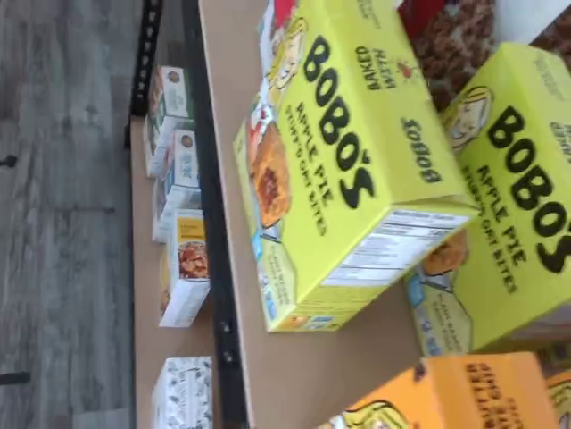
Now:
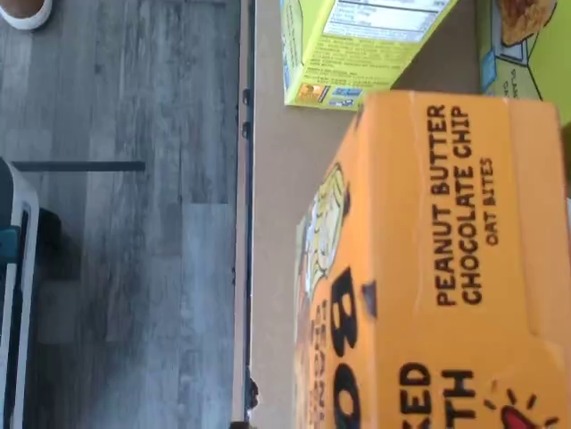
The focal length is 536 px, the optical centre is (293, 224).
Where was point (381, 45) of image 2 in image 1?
[359, 289]
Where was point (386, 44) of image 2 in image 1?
[363, 288]
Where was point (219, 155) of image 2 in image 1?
[113, 357]
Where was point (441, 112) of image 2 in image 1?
[474, 368]
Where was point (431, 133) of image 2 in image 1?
[473, 384]
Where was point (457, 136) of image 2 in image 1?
[489, 384]
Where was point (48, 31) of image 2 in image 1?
out of view
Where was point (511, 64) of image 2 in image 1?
[437, 290]
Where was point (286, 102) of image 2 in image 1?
[270, 329]
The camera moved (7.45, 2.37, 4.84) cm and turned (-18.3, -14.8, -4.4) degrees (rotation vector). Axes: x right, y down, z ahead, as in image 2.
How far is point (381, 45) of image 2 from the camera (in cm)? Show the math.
In image 1: (359, 289)
Lens distortion: small
Corrected for the turn = (359, 289) rotated by (18.3, 14.8, 4.4) degrees = (511, 125)
Shift in x = 511 - 381 = 130 px
Pixels from centre = 511 - 293 = 218 px
Depth = (focal length * move right - pixels from centre * move ahead) / shift = (536 * 7.45 - 218 * 4.84) / 130 = (3993.2 - 1055.12) / 130 = 2938.08 / 130 = 22.6 cm
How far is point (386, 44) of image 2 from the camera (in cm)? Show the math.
In image 1: (363, 288)
Lens distortion: small
Corrected for the turn = (363, 288) rotated by (18.3, 14.8, 4.4) degrees = (516, 124)
Shift in x = 516 - 386 = 130 px
Pixels from centre = 516 - 293 = 223 px
Depth = (focal length * move right - pixels from centre * move ahead) / shift = (536 * 7.45 - 223 * 4.84) / 130 = (3993.2 - 1079.32) / 130 = 2913.88 / 130 = 22.4 cm
